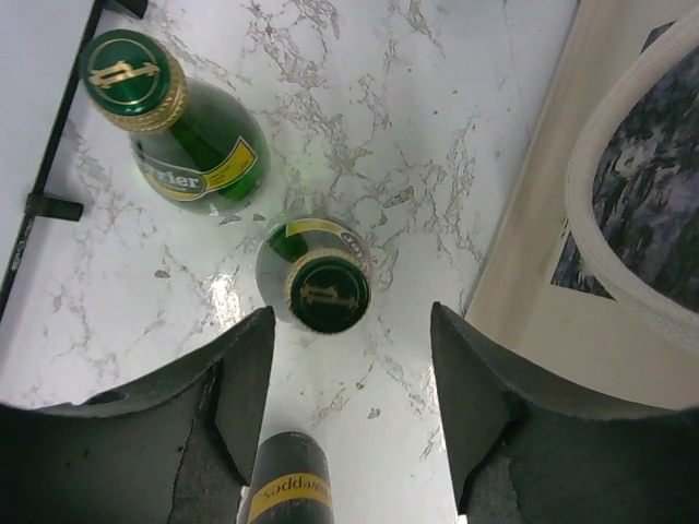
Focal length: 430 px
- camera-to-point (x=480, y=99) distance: 33cm
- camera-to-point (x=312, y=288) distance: 13cm
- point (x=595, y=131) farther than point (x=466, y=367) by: 12cm
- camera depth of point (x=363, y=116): 32cm
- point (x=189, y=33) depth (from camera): 30cm
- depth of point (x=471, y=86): 33cm
